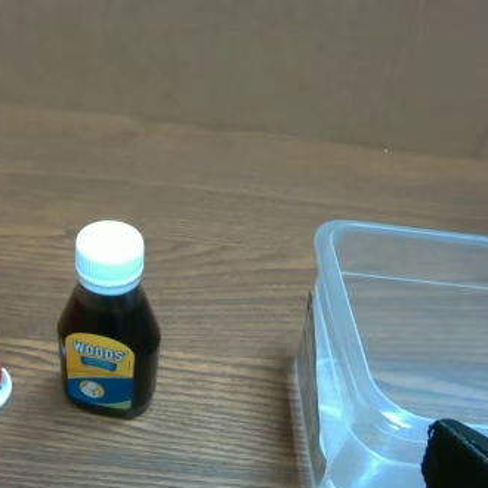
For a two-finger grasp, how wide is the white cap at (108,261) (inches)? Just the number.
1.1
